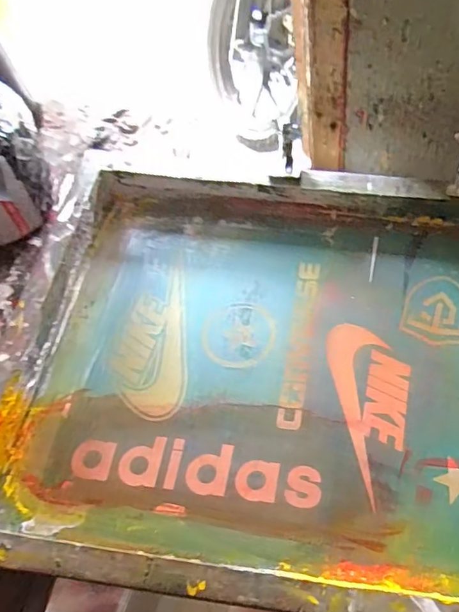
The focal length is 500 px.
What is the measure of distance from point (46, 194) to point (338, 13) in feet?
1.25

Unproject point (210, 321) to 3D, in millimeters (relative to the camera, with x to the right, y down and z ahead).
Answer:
(-17, 22, 550)

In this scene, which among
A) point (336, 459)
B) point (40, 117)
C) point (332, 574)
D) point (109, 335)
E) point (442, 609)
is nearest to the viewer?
point (442, 609)

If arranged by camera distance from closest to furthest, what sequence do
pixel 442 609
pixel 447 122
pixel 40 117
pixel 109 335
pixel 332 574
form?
pixel 442 609 < pixel 332 574 < pixel 109 335 < pixel 447 122 < pixel 40 117

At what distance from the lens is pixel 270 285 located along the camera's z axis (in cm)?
56.2

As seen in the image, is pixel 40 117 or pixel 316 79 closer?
pixel 316 79

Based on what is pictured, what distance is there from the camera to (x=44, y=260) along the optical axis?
583 mm

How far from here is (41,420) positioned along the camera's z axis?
524 mm

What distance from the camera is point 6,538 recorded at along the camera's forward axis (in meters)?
0.42

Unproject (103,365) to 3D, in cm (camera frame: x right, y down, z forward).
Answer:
(-12.8, 6.9, 54.9)

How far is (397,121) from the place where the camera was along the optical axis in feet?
2.16

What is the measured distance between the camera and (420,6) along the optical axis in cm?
55.6

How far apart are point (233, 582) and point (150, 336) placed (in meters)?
0.28

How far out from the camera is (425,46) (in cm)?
58.3

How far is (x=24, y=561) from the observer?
40.3cm

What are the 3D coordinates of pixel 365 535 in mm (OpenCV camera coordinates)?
(118, 202, 393)

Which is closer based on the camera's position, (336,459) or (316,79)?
(336,459)

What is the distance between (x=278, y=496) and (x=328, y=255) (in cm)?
27.7

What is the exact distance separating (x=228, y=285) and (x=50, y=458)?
0.831 ft

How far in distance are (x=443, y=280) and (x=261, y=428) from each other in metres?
0.26

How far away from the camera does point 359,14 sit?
58.1cm

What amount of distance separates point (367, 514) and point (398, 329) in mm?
196

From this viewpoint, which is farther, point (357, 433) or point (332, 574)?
point (357, 433)
